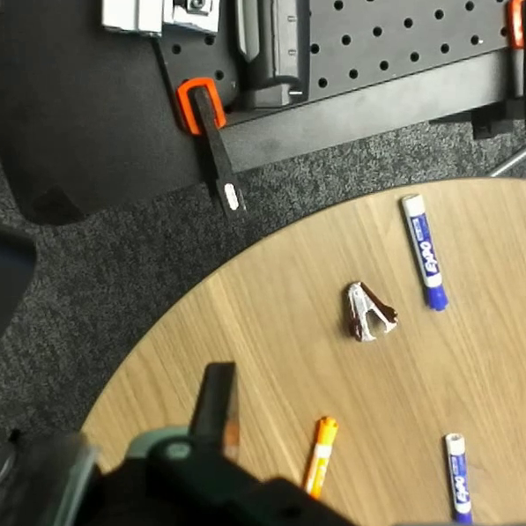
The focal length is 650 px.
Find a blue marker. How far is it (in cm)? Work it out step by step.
Location: (411, 201)
Edge pixels: (410, 196), (439, 310)
Apparent size = sqrt((439 - 410)^2 + (310 - 196)^2) = 118 px
True size: about 11.8 cm
Depth = focal length * true size / apparent size = 650 * 11.8 / 118 = 65.0 cm
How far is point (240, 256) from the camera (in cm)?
62.2
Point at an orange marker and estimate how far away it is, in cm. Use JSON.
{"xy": [325, 434], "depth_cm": 67.3}
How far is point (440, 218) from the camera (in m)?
0.640
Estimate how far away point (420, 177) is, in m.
1.408
